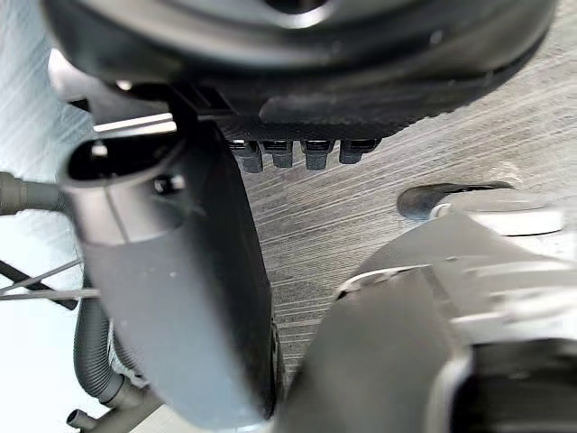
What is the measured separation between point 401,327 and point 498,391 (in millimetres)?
27

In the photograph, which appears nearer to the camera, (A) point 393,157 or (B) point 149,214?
(B) point 149,214

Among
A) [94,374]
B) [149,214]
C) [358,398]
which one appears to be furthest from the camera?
[94,374]

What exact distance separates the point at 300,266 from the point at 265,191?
8.73 inches

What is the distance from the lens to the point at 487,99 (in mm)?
510

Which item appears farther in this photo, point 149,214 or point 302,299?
point 302,299

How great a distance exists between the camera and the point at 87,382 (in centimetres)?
47.0

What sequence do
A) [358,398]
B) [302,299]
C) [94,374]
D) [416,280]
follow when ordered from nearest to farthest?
[358,398]
[416,280]
[94,374]
[302,299]

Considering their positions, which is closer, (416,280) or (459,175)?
(416,280)

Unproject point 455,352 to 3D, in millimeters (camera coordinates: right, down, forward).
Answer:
(41, 33, 69)

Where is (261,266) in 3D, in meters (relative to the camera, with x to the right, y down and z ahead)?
(-0.009, 0.013, 0.076)

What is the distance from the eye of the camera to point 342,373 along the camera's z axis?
8.1cm

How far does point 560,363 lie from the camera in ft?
0.216

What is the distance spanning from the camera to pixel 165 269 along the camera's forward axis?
0.156ft

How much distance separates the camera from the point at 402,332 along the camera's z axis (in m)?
0.081

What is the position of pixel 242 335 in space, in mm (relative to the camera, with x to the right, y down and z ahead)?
(-12, 26, 62)

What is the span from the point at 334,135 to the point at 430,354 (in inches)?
2.75

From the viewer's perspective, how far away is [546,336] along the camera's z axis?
73 mm

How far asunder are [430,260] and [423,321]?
45mm

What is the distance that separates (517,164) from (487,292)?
0.558 meters

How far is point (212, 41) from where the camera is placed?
42 millimetres

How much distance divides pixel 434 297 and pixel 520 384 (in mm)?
33

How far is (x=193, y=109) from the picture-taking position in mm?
59
